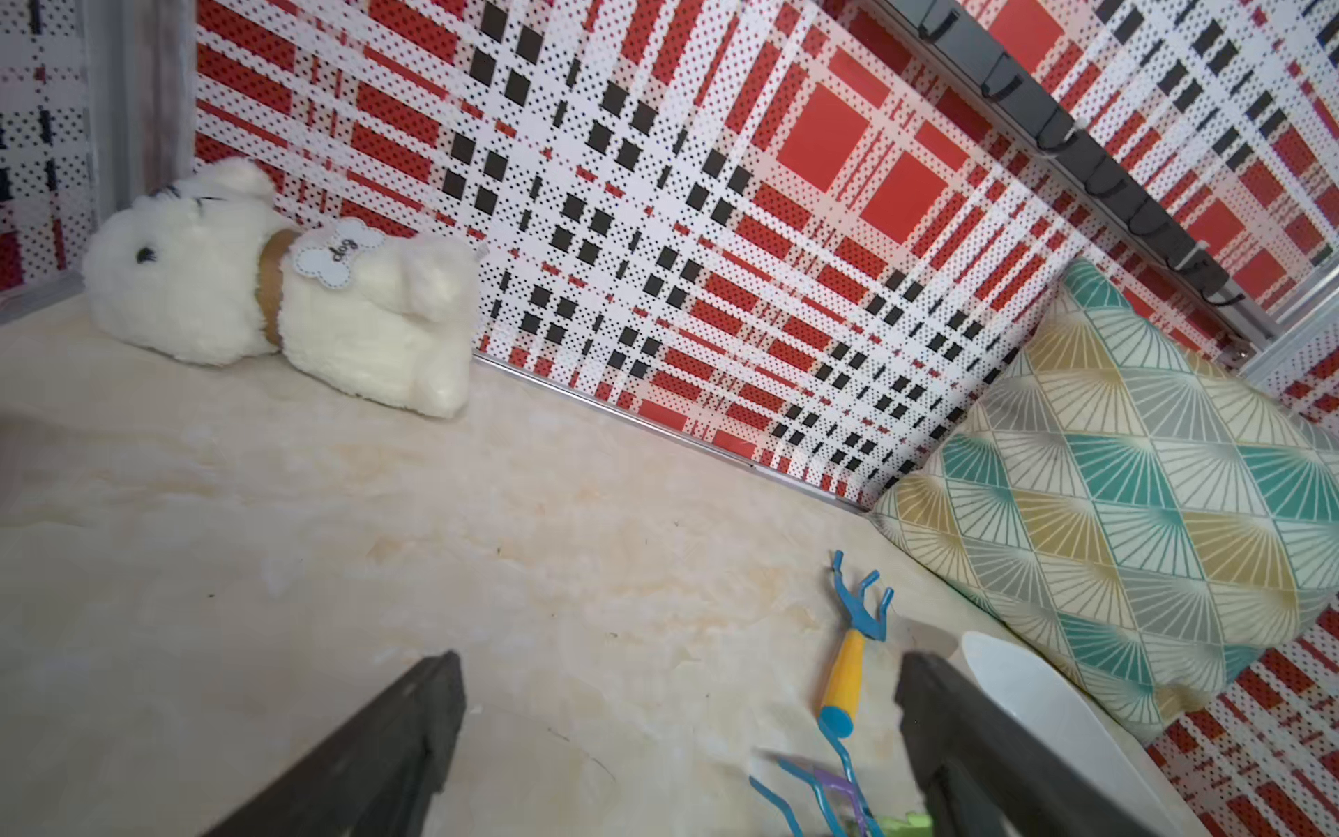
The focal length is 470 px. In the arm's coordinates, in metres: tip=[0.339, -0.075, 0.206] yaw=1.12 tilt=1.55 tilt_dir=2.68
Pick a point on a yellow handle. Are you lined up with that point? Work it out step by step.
Yellow handle: at (839, 707)
Where the gripper would land if lowered straight down: below the picture
Gap right in the picture ≈ 0.231 m
Gap up in the picture ≈ 0.155 m
Picture right, in the arm's axes = (cos(yaw), sin(yaw)) = (cos(1.12), sin(1.12)) = (0.436, 0.900)
Picture up, in the arm's axes = (-sin(yaw), cos(yaw)) = (-0.900, 0.436)
Move = gap right · picture right + gap up · picture up = 0.231 · (0.436, 0.900) + 0.155 · (-0.900, 0.436) = (-0.039, 0.275) m
New position = tip + move = (0.339, -0.075) + (-0.039, 0.275) = (0.300, 0.200) m
Length of the move = √((-0.039)² + 0.275²) = 0.278 m
Lined up (within 0.02 m)? 0.278 ≥ 0.02, so no
